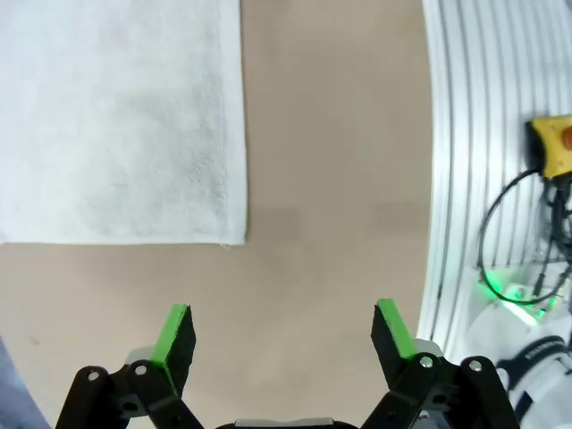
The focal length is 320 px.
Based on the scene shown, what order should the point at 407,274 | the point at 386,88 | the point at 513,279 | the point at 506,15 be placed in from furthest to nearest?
the point at 513,279 → the point at 506,15 → the point at 407,274 → the point at 386,88

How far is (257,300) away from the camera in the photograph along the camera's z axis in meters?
0.295

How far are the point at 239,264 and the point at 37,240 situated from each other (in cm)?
24.2

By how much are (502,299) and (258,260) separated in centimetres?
37.6

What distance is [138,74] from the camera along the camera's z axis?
24.7 centimetres

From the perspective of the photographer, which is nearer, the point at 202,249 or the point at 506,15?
the point at 202,249

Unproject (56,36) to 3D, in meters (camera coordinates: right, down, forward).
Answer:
(-0.235, -0.190, 0.235)

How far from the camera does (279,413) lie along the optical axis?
0.334 m

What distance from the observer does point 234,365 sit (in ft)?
1.043

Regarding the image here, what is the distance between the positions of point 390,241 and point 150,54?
268mm

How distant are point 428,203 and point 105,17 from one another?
0.346 m

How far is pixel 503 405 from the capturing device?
0.070 metres

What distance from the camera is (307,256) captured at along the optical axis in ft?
0.922

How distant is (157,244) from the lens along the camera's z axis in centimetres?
28.6

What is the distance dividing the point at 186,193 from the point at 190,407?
264 mm

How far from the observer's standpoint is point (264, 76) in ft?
0.801

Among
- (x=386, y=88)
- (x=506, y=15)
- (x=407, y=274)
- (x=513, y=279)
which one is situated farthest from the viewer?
(x=513, y=279)

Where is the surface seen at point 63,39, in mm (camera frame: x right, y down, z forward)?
(-225, -183, 237)

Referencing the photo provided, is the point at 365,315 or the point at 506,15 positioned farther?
the point at 506,15

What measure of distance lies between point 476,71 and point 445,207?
0.192 meters

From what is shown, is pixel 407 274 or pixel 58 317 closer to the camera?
pixel 407 274

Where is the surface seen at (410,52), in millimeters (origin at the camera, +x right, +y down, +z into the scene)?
(105, -140, 232)

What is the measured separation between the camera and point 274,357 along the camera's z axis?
0.312 metres
